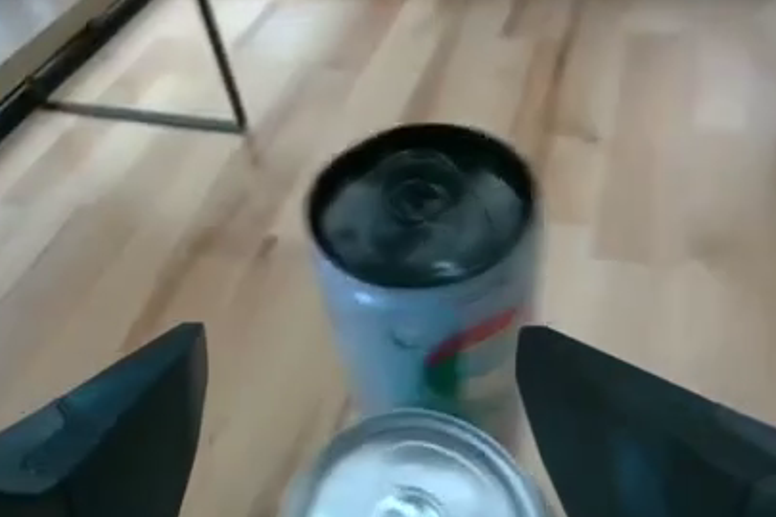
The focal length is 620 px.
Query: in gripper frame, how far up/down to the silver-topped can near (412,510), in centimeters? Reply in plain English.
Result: Move 4.1 centimetres down.
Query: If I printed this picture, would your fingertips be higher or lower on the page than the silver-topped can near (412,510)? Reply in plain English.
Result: In the picture, the fingertips appear higher than the silver-topped can near (412,510).
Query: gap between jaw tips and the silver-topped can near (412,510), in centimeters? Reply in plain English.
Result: My estimate: 4.3 centimetres.
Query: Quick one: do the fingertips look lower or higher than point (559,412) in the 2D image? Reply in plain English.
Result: The fingertips are higher in the 2D image.
